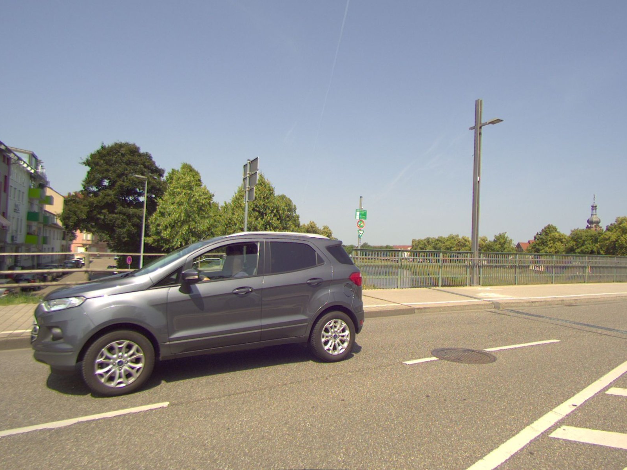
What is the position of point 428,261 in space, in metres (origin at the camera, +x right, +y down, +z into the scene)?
(4.14, 0.94, 13.94)

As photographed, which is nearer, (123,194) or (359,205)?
(359,205)

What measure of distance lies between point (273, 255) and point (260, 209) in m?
28.2

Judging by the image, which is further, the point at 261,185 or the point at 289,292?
the point at 261,185

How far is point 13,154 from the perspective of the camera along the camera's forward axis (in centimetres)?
3816

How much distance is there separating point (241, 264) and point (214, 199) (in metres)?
69.3

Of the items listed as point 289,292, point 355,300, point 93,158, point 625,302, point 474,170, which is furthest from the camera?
point 93,158

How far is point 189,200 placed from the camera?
806 inches

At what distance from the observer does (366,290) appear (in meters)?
5.30

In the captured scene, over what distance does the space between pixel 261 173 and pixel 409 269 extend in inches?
872

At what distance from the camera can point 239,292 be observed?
14.6 feet

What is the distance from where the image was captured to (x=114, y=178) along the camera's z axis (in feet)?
121

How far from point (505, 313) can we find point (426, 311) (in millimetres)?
1902

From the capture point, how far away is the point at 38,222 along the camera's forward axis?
55.1m

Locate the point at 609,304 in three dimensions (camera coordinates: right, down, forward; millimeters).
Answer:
(8717, 1958, 11323)

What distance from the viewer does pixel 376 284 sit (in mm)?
5347

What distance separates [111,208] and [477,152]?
3489cm

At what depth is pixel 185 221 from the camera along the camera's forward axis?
2010 centimetres

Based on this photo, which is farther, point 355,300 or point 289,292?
point 355,300

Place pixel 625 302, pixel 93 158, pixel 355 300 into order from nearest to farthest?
1. pixel 355 300
2. pixel 625 302
3. pixel 93 158

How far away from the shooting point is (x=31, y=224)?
1983 inches

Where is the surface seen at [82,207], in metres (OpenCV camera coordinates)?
(-21.69, -2.51, 36.36)

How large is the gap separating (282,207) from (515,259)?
67.7 feet
